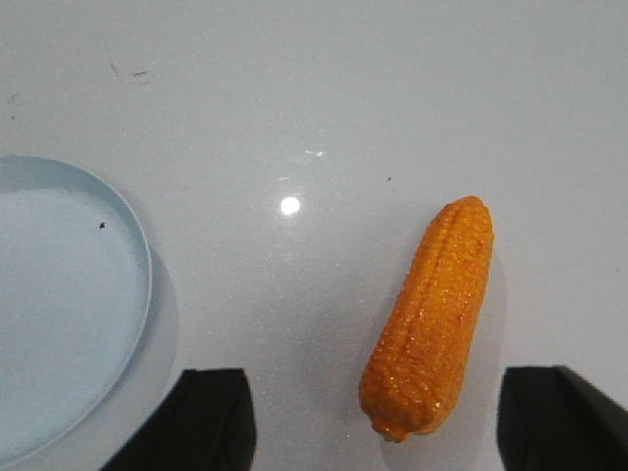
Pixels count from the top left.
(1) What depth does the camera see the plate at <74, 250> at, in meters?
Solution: Estimated at 0.347 meters.
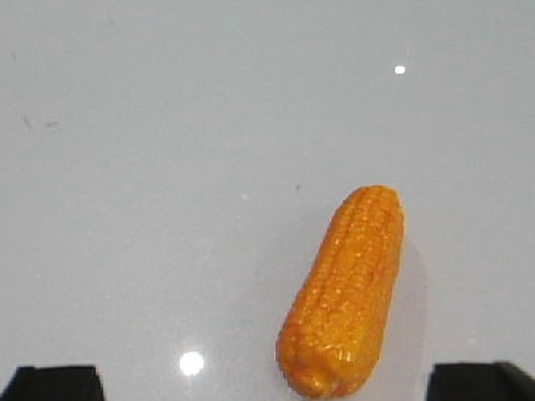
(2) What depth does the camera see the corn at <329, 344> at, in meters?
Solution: Estimated at 0.323 meters.
